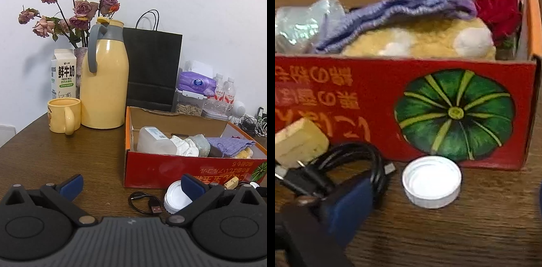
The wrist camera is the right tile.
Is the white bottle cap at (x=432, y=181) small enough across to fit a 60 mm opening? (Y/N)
Y.
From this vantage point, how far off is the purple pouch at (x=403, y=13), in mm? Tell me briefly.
I'd estimate 197 mm.
